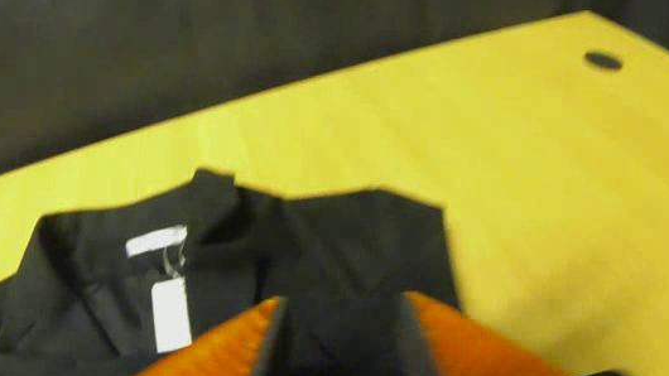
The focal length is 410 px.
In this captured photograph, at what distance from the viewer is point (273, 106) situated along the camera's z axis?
41.7 cm

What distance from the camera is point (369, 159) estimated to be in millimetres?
337

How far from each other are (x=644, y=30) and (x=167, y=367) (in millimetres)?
882

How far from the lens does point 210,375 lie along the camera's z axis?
0.307 feet

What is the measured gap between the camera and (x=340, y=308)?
0.229 metres

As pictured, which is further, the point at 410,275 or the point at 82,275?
the point at 82,275

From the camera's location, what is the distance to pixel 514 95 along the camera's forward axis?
370 mm

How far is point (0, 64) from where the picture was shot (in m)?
0.331

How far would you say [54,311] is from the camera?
0.229 metres

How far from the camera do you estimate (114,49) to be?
0.380 m

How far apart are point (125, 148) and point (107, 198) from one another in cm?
8.4

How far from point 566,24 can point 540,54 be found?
0.440 ft

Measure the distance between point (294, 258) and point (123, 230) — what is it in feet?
0.510

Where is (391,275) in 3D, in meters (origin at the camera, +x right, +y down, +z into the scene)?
(0.034, 0.061, 0.238)

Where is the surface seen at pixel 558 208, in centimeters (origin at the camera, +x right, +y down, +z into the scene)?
(16.4, 2.3, 26.3)

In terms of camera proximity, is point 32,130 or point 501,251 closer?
point 501,251

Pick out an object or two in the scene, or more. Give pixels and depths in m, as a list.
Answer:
- black garment [340, 241]: 0.260 m
- yellow table [605, 178]: 0.271 m

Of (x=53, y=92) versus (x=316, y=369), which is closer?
(x=316, y=369)
